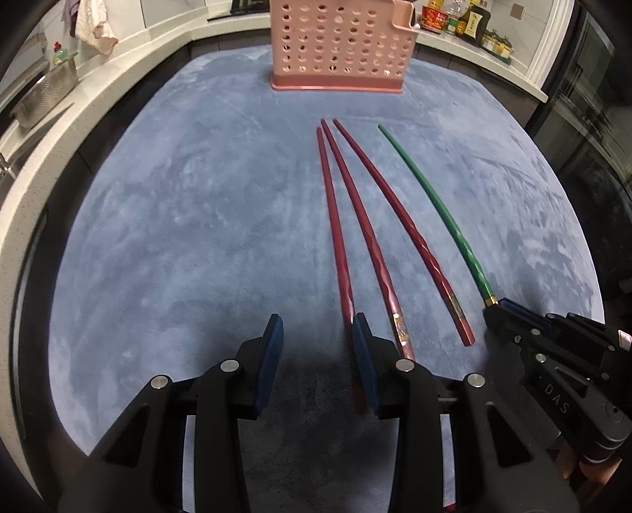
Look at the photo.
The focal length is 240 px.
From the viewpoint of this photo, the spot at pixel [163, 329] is 134mm away.
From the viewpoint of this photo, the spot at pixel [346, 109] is 242mm away.
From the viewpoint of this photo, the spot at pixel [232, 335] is 137mm away.
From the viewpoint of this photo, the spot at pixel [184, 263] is 154mm away.
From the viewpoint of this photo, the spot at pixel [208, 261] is 156mm away.
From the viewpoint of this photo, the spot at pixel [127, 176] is 190mm away.
